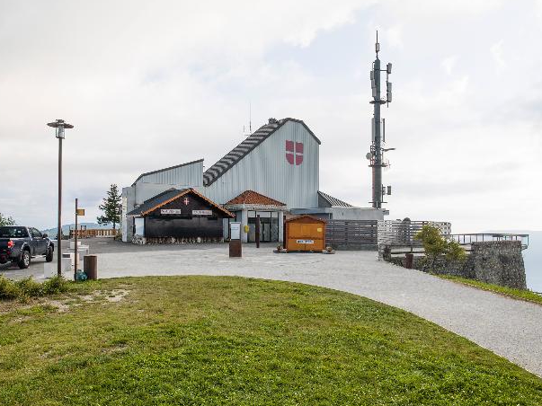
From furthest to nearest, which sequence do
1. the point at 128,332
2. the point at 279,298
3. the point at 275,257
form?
the point at 275,257, the point at 279,298, the point at 128,332

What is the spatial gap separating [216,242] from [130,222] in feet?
29.6

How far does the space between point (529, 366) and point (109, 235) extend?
5617 cm

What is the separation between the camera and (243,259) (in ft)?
79.1

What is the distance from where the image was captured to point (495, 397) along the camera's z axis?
5885 millimetres

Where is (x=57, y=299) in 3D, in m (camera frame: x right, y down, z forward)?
(-6.04, 2.76, 11.89)

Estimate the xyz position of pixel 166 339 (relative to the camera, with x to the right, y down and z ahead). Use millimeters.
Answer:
(-2027, 2678, 8024)

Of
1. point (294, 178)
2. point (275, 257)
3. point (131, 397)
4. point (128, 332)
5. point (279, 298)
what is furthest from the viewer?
point (294, 178)

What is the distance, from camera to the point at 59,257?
16.3 metres

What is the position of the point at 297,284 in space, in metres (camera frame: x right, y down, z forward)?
(0.92, 2.87, 14.37)

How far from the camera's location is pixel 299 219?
29.6 m

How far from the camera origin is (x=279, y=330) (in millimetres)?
8846

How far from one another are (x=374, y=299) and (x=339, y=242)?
20.9m

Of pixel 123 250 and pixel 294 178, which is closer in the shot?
pixel 123 250

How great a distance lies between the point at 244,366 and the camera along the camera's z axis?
22.1ft

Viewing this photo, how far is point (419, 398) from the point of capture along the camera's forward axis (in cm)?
584

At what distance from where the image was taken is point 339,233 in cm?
3327

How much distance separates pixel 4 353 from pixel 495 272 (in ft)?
113

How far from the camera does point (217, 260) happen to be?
77.2 feet

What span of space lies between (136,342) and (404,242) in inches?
1132

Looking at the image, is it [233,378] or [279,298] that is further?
[279,298]

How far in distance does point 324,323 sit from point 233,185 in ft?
112
